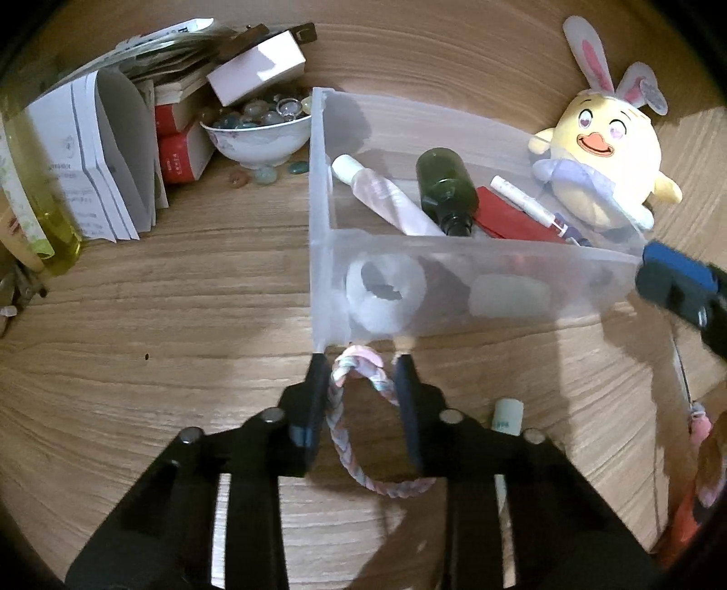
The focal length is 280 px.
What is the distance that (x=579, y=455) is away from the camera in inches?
4.37

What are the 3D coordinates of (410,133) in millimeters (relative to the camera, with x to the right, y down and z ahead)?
(37, -128, 193)

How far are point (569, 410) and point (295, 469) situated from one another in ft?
0.54

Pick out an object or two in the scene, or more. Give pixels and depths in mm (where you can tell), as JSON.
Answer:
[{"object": "tape roll", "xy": [385, 295], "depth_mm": 100}, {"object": "red card", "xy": [504, 218], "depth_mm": 205}, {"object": "clear plastic bin", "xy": [455, 267]}, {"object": "yellow bunny-eared plush", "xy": [600, 158]}, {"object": "pale green tube", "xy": [504, 418], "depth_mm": 111}, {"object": "green bottle", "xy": [443, 188], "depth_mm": 173}]

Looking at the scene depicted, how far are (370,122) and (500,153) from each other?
0.13 m

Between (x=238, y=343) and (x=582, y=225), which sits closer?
(x=238, y=343)

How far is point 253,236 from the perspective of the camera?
0.567 ft

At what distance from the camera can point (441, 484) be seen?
0.10 m

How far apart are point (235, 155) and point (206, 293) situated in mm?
118

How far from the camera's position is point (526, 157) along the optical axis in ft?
0.71

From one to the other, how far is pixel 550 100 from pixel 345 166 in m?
0.31

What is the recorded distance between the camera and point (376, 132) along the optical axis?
19.1 centimetres

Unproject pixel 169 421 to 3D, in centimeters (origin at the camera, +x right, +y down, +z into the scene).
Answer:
(-9.3, 6.1, 10.0)

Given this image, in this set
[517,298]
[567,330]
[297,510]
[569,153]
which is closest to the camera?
[297,510]

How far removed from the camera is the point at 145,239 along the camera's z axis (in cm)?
15.8

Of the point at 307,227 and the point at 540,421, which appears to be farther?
the point at 307,227

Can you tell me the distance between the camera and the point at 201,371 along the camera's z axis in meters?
0.12

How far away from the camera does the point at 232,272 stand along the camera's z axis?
0.15 metres
